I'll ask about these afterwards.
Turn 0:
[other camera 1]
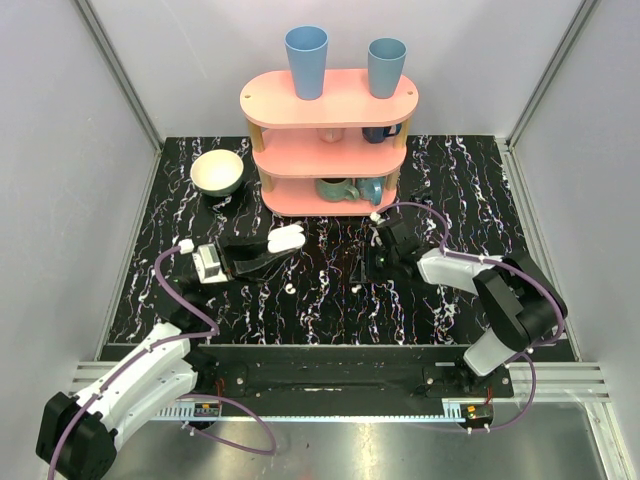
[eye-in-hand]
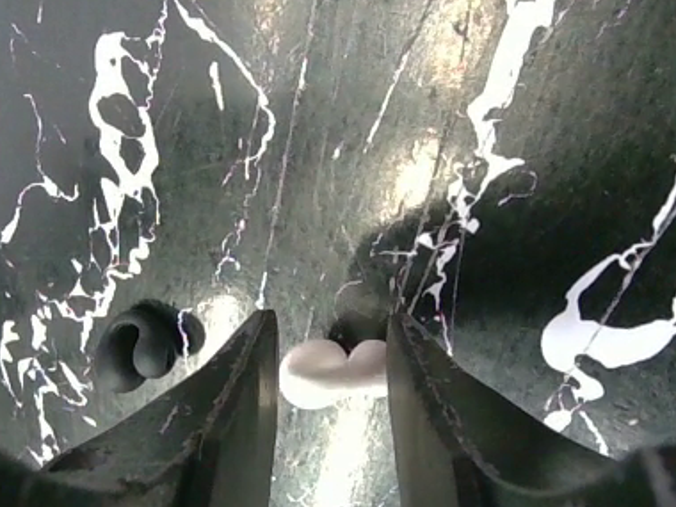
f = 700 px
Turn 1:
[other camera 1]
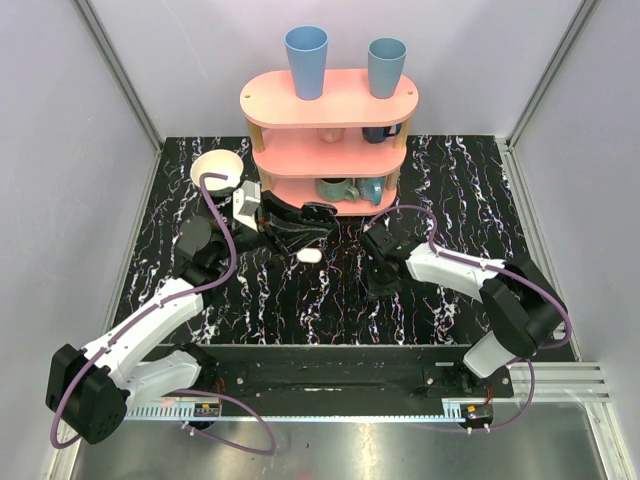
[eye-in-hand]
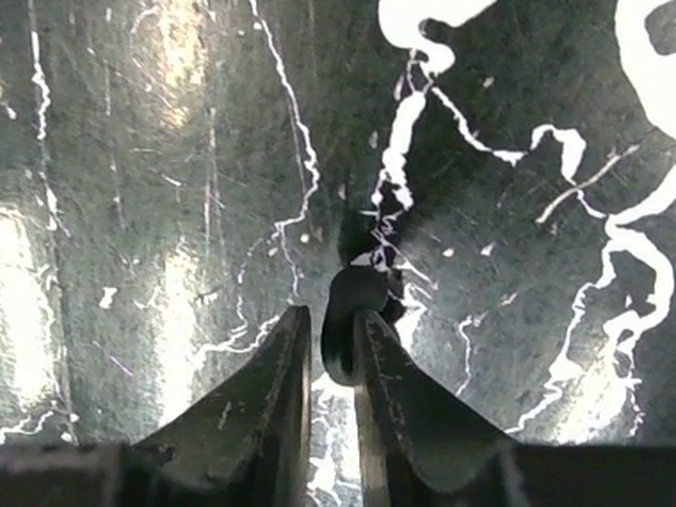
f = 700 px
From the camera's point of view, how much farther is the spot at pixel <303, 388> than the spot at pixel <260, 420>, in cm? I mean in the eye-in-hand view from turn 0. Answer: 4.4cm
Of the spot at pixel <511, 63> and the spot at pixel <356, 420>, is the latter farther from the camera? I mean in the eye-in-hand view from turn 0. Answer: yes
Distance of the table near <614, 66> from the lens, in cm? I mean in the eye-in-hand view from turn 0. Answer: 11.6cm
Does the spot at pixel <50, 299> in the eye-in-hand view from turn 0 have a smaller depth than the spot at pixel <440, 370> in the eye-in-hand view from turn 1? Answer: no
